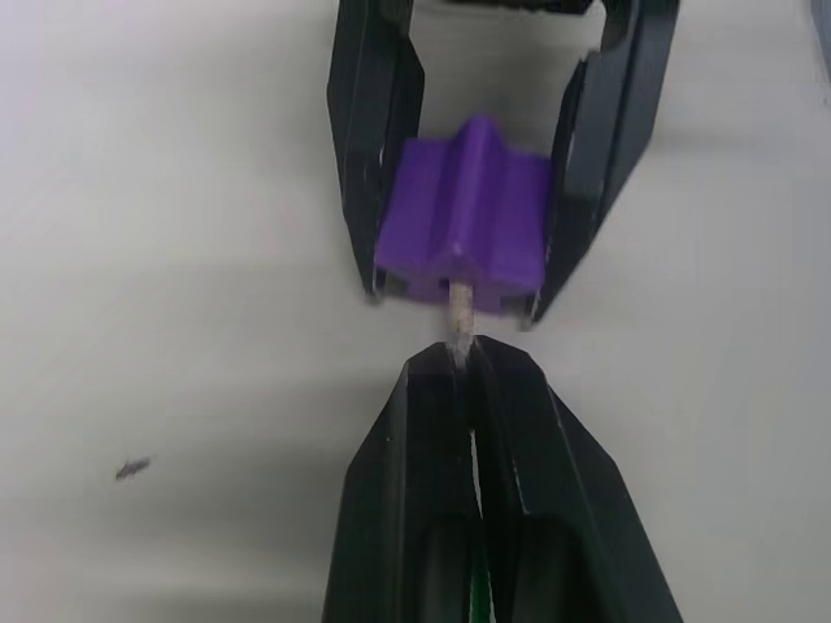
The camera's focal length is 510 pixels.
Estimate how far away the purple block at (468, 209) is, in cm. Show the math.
Actual size ≈ 3.2 cm
Edges: (456, 279), (485, 118)
Size in pixels = √((485 - 456)² + (279 - 118)²) = 164 px
Depth = focal length · actual size / size in pixels = 510 · 3.2 / 164 = 10.0 cm
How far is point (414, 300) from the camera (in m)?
0.11
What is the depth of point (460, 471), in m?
0.06
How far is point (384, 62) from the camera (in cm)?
9.7
